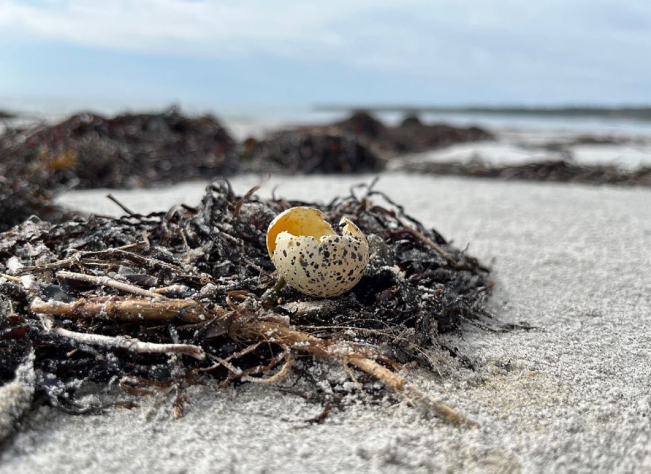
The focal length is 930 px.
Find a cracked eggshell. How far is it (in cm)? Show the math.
Location: (316, 252)
Endpoints: (268, 228), (362, 275)
Apparent span = √((362 - 268)² + (275 - 228)²) = 105 px
Real span ≈ 3.0 cm
Distance from the camera = focal length × real span / apparent span = 930 × 3.0 / 105 = 26.6 cm
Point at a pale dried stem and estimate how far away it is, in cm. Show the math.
Location: (235, 333)
Endpoints: (33, 300), (476, 424)
Apparent span = √((476 - 33)² + (424 - 300)²) = 460 px
Real span ≈ 12.6 cm
Distance from the camera = focal length × real span / apparent span = 930 × 12.6 / 460 = 25.5 cm
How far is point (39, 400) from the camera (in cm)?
23.7
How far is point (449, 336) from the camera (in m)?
0.288
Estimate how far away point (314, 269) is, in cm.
26.6
